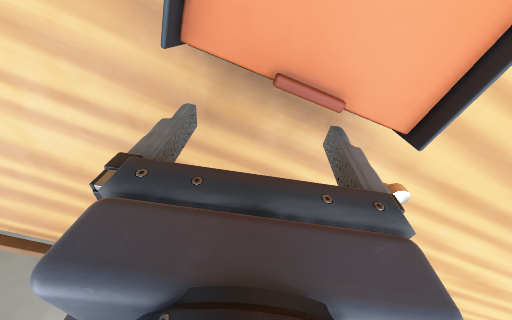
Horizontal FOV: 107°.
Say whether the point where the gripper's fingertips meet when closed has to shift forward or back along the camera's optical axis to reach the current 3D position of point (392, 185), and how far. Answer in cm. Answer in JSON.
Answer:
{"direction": "back", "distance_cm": 2.4}

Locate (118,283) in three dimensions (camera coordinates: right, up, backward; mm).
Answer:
(-32, -29, -44)

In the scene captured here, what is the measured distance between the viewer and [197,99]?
19.1cm

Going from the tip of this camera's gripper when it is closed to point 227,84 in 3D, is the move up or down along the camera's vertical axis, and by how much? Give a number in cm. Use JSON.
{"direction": "up", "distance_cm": 4.3}

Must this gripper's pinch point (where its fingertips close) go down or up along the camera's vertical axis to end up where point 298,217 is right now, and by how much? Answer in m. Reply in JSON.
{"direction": "down", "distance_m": 0.049}

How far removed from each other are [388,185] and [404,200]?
14 millimetres

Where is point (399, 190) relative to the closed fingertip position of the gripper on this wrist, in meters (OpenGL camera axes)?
(0.094, -0.050, 0.029)

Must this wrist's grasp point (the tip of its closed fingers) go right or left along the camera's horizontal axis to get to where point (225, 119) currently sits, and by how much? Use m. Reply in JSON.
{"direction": "left", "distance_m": 0.038}

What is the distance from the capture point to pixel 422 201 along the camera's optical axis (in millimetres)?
265

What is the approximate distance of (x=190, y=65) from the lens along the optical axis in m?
0.173

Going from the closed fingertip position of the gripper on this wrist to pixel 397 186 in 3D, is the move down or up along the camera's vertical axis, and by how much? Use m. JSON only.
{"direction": "down", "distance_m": 0.048}

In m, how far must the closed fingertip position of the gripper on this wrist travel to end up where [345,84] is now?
0.068

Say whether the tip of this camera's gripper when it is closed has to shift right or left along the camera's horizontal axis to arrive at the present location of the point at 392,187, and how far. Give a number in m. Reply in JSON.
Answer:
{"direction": "right", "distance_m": 0.092}

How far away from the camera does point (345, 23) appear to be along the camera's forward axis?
4.15 inches

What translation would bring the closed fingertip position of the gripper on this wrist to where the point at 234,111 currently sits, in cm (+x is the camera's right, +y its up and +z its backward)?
(-2.8, 2.1, -3.6)

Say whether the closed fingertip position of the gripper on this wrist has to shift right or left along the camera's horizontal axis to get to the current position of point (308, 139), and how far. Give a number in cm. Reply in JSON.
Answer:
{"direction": "right", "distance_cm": 5.4}

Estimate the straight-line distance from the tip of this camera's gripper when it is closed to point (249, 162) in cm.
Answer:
8.1

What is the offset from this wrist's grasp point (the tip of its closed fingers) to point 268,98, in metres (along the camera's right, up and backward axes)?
(0.007, 0.032, -0.027)
